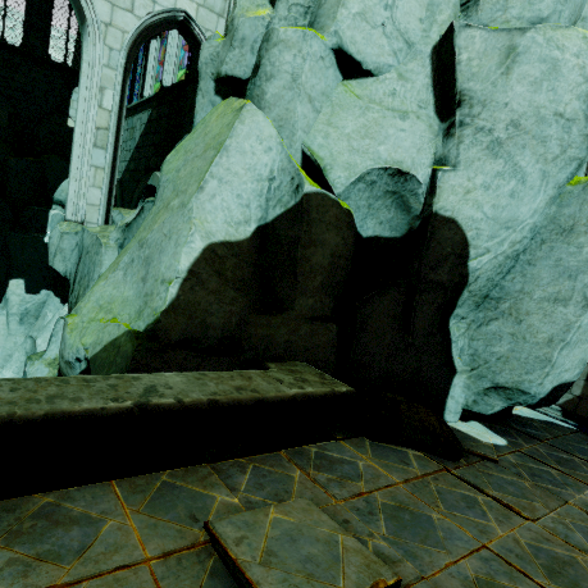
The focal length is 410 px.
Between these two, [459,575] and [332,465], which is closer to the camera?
[459,575]

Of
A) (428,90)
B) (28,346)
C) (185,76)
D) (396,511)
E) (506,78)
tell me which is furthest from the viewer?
(28,346)

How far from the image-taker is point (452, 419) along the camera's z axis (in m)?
6.69

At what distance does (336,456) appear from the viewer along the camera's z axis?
465cm

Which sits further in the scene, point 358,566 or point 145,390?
point 145,390

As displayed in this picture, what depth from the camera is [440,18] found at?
6.19 m

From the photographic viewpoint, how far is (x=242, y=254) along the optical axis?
5.46 meters

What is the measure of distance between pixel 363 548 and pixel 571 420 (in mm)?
6827

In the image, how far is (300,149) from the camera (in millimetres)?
5842

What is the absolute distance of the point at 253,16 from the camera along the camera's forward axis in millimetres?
5797

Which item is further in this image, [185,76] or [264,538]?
[185,76]

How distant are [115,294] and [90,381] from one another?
101 inches

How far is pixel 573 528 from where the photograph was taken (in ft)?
14.3

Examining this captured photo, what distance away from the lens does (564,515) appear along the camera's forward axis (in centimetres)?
458

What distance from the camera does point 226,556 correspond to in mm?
2754

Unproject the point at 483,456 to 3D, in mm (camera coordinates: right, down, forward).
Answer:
(2460, 2151, 5522)

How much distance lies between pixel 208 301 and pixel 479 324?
4.15 m

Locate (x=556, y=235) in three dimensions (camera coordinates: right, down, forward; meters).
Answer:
(3.61, -0.80, 6.09)

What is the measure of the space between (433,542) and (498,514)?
1175mm

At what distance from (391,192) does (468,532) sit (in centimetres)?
430

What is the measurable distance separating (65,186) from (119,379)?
19.4 metres

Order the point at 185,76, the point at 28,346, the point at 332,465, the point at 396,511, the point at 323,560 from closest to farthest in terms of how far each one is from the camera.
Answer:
the point at 323,560 < the point at 396,511 < the point at 332,465 < the point at 185,76 < the point at 28,346

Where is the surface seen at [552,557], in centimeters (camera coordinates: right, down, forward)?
(229, 237, 377)
